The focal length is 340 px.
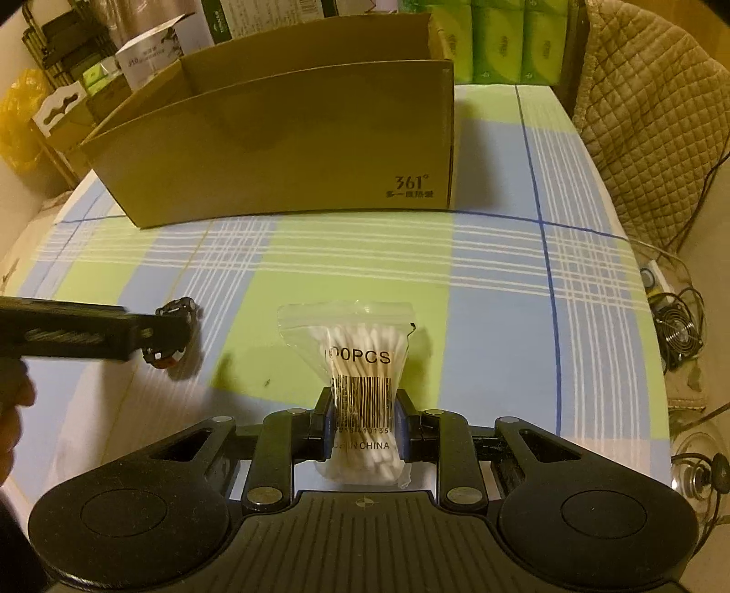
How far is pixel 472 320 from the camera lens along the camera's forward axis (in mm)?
213

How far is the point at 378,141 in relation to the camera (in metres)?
0.21

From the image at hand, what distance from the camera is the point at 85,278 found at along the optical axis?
11.55 inches

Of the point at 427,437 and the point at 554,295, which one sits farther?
the point at 554,295

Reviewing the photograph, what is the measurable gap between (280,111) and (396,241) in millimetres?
129

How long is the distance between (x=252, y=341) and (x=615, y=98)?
0.67m

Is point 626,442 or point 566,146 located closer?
point 626,442

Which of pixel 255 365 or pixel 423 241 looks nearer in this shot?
pixel 255 365

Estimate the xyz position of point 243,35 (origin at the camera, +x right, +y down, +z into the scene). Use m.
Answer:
(-0.179, -0.413, 0.351)

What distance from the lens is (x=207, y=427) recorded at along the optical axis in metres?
0.08

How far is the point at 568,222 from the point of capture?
0.813 ft

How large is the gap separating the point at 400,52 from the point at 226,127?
239 mm

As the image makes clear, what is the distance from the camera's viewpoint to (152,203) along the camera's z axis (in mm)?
280

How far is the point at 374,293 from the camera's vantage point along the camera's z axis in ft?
0.77

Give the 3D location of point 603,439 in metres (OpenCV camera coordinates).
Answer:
(0.143, 0.074, 0.158)

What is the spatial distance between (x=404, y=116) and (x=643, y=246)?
74.2cm

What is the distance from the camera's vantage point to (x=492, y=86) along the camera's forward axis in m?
0.40
